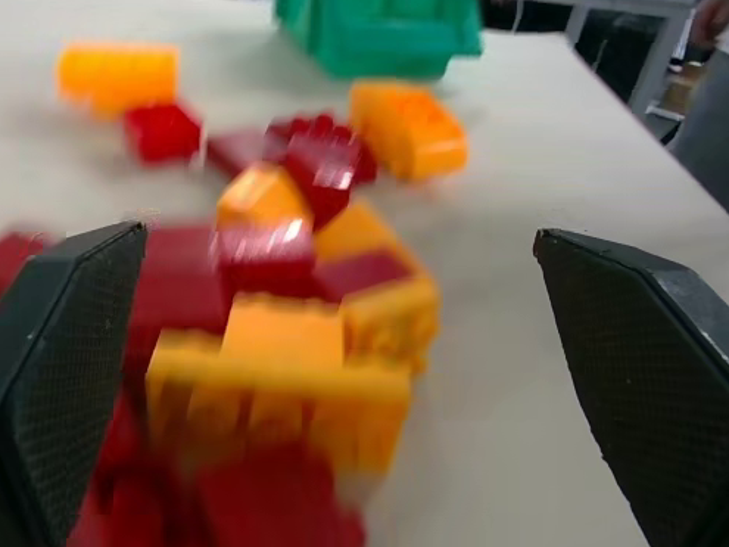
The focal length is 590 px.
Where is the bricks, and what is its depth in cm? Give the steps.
Location: (273, 341)
Endpoints: (226, 324), (344, 336)
Apparent span = sqrt((344 - 226)^2 + (336 - 324)^2) = 119 px
Physical span: about 3.2 cm
Distance from the camera = focal length * physical span / apparent span = 590 * 3.2 / 119 = 15.9 cm
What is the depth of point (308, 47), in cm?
49.8
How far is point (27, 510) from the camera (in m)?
0.062
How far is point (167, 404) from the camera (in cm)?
14.1
